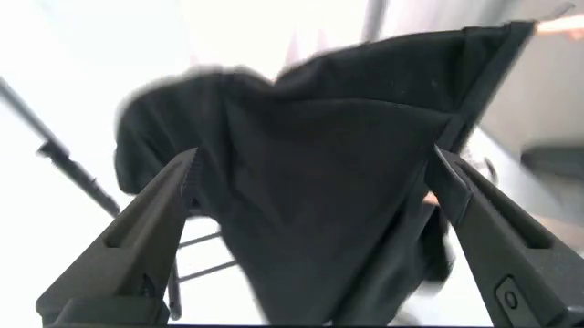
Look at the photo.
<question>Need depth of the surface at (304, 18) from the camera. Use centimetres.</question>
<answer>128.7 centimetres from the camera.</answer>
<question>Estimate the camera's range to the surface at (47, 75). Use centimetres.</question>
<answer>The surface at (47, 75) sits about 114.4 centimetres away.</answer>
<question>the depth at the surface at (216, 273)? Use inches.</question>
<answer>Approximately 46.1 inches.</answer>
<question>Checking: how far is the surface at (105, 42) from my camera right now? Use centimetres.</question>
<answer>Looks like 112.3 centimetres.</answer>
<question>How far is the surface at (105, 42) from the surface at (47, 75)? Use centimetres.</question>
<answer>About 26.8 centimetres.</answer>
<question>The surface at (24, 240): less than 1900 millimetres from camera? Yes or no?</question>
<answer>Yes</answer>
